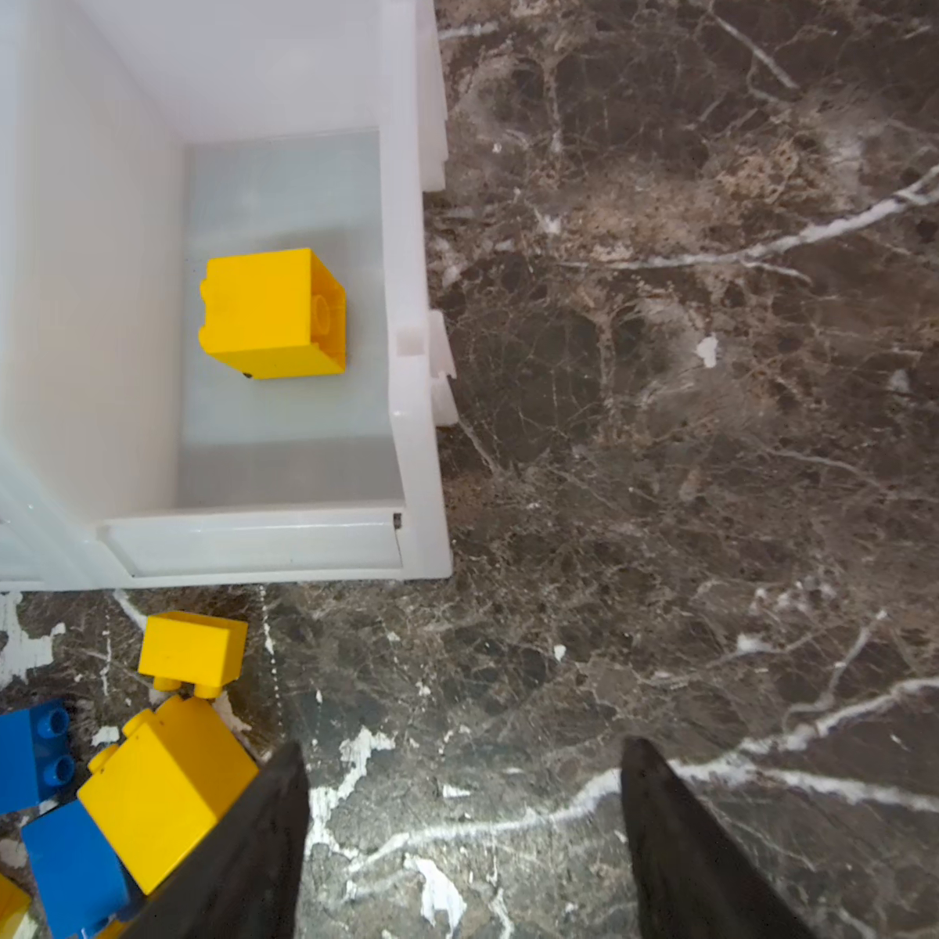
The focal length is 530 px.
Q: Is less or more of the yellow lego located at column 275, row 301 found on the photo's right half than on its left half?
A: less
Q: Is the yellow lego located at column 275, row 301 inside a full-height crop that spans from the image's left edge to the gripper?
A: yes
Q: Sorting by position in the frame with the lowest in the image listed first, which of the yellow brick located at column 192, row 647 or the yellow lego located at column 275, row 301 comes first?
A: the yellow brick
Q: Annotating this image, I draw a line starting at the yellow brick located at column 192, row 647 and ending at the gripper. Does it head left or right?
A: right
